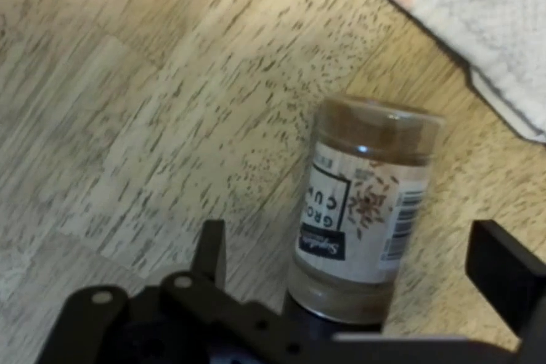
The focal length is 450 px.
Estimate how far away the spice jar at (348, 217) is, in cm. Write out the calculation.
Physical span ≈ 4.3 cm
Edges: (302, 208), (411, 231)
Span in the image = √((411 − 302)² + (231 − 208)²) = 111 px
Distance = focal length × physical span / span in the image = 450 × 4.3 / 111 = 17.4 cm
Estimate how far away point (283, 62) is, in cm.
18.3
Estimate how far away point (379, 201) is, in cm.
16.6
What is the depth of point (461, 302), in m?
0.23
